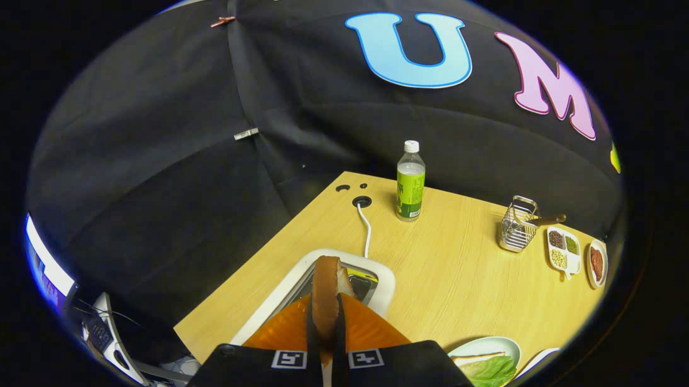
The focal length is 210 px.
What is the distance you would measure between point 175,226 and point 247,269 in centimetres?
33.5

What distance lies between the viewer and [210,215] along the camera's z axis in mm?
591

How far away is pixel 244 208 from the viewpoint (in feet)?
2.338

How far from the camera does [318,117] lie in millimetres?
678

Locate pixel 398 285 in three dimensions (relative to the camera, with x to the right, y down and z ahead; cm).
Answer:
(10.2, 19.0, 33.4)

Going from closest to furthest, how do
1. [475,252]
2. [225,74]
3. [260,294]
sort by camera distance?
[260,294] → [475,252] → [225,74]

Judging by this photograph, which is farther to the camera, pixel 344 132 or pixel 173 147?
pixel 344 132

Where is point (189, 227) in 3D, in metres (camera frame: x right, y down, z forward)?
(-0.498, 0.111, 0.521)

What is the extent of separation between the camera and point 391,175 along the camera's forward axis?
699 millimetres

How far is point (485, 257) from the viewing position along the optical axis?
1.164 ft

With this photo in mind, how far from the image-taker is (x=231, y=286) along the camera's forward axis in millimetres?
344

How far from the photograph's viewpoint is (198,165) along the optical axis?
53.7 centimetres

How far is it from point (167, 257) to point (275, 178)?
55.6 cm

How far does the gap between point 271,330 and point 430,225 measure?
1.527 feet

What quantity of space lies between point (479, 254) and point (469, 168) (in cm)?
30.0

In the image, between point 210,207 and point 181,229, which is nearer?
point 181,229

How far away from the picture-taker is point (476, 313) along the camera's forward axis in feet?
0.808

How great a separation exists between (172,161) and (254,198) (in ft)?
1.213

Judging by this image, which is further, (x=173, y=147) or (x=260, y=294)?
(x=173, y=147)

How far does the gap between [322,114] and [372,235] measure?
1.611 ft

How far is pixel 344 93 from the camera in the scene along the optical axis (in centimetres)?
57.7

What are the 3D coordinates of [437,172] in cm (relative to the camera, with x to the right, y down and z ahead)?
(29.0, -8.1, 59.9)

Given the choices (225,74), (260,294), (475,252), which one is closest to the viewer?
(260,294)
